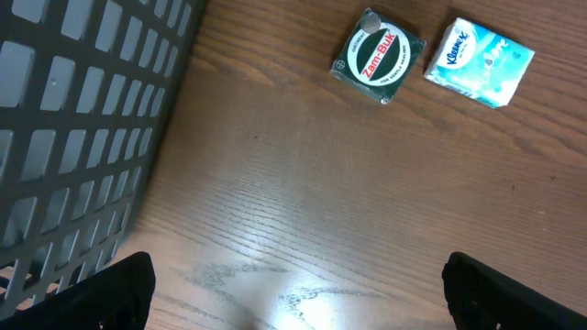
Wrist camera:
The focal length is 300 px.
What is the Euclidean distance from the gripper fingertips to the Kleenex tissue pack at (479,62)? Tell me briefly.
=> About 0.260 m.
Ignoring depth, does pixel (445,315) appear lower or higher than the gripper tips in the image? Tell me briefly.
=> Pixel (445,315) is lower in the image.
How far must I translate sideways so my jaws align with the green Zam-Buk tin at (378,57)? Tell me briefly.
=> 0.074 m right or so.
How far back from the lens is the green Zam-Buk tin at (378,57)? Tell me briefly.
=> 0.264 m, roughly.
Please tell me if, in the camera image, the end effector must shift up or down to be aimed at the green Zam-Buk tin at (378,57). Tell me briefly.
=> Move the hand up.
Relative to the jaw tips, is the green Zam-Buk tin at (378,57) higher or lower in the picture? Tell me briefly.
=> In the picture, the green Zam-Buk tin at (378,57) appears higher than the jaw tips.
